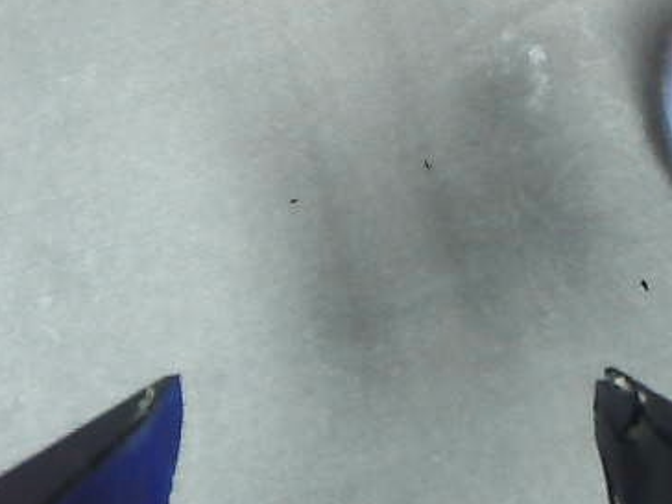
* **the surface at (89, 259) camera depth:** 18.2 inches.
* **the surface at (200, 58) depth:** 19.3 inches.
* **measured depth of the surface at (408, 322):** 16.2 inches.
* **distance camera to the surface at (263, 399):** 16.4 inches.
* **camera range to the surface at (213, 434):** 16.3 inches.
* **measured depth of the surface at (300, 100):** 18.3 inches.
